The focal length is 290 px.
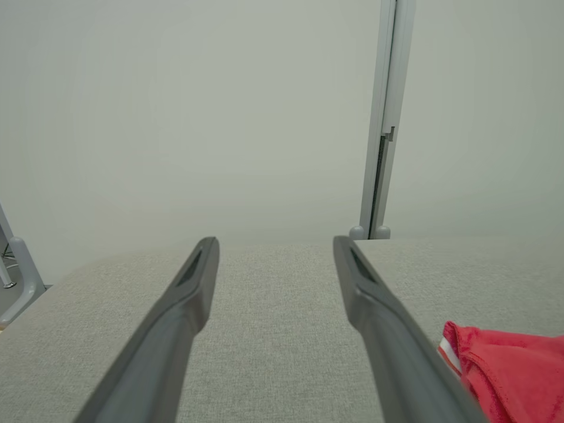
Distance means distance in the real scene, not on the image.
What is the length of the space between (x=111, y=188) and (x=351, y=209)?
0.637m

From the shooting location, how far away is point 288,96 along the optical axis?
0.673 meters

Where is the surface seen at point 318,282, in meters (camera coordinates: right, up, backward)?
(0.047, -0.089, -0.356)

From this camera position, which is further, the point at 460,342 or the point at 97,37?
the point at 97,37

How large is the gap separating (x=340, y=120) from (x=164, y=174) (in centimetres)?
45.8

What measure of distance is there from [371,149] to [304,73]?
243mm

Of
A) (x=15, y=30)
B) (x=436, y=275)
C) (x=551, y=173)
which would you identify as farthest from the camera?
(x=551, y=173)

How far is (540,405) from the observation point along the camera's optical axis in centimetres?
16.9

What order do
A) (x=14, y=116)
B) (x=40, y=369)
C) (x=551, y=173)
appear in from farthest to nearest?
(x=551, y=173) > (x=14, y=116) > (x=40, y=369)

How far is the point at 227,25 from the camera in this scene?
2.025 ft

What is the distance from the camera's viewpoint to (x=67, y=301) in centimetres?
35.6

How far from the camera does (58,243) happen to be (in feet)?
2.633

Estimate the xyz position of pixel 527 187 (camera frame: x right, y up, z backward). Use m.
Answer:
(0.664, 0.066, -0.751)

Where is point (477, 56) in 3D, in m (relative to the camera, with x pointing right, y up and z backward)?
(0.441, 0.349, -0.636)

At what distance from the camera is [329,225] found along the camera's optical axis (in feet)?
2.620

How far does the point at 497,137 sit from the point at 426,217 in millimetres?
256

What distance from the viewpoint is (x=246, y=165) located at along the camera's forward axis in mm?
731

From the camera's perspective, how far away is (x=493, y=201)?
0.768m

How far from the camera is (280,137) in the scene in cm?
70.7

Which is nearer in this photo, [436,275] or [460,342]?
[460,342]

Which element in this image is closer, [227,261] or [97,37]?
[227,261]

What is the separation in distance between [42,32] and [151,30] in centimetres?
23.7

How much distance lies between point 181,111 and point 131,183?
0.228 m
